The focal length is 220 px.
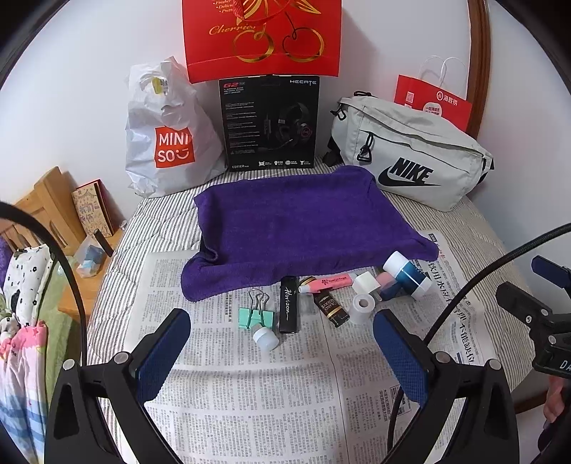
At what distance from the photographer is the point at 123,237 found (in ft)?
1.204

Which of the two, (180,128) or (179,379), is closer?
(179,379)

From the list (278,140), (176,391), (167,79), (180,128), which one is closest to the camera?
(176,391)

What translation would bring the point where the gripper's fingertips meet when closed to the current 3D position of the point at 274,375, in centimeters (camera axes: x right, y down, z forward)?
(-0.8, 10.4, 8.0)

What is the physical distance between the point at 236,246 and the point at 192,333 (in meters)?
0.152

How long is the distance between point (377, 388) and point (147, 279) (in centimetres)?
35.2

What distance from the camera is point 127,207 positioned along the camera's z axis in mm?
639

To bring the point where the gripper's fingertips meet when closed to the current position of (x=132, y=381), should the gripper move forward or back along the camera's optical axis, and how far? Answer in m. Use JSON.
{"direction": "back", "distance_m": 0.076}

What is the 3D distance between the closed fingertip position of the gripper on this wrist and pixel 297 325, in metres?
0.142

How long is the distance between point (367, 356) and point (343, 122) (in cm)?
48.1

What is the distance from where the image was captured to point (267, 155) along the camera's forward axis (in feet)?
1.594

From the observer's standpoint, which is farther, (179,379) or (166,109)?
(166,109)

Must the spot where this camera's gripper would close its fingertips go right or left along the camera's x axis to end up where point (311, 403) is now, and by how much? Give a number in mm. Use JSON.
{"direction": "right", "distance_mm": 31}

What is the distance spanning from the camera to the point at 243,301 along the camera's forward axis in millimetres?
281

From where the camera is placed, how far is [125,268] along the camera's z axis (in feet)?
1.035

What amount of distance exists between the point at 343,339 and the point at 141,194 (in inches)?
20.38

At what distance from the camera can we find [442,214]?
41.2cm

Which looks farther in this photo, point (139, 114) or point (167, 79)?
point (139, 114)

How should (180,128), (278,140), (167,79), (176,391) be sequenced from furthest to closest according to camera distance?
(278,140) → (180,128) → (167,79) → (176,391)

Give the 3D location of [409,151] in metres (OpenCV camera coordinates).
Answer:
(0.267, -0.203, 0.371)

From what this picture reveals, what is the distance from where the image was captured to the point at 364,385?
197 mm

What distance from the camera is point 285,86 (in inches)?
14.23

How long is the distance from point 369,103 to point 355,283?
1.216ft

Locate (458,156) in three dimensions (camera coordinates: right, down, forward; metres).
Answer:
(0.381, -0.199, 0.329)

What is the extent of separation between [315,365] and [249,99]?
48.0cm

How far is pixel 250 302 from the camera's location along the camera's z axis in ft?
0.920

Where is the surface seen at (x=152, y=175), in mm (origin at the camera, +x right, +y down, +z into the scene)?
(-282, -158, 400)
